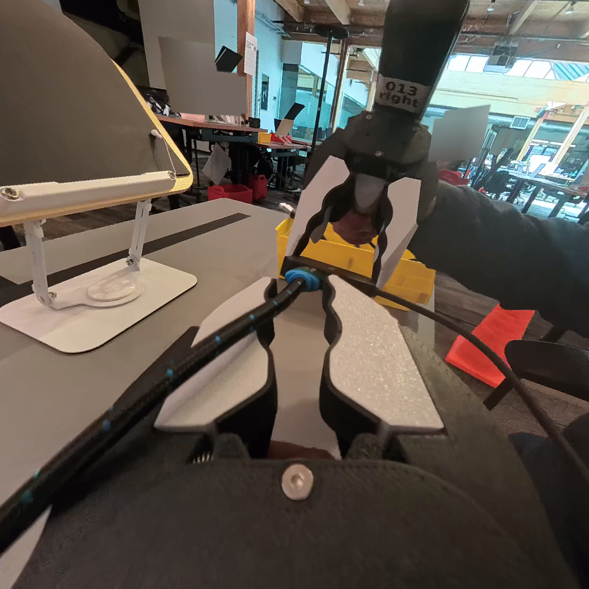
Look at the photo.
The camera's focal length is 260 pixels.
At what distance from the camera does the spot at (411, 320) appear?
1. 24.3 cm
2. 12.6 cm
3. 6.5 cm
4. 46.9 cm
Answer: 4
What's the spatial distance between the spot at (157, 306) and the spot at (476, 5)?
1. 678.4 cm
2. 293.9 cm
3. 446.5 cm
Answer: 1
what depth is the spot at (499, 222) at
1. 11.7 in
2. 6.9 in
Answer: 1
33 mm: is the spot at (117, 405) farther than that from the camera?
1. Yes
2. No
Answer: 1
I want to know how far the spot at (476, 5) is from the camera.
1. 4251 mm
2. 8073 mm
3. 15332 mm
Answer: 1
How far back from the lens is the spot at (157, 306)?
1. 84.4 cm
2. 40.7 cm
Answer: 2
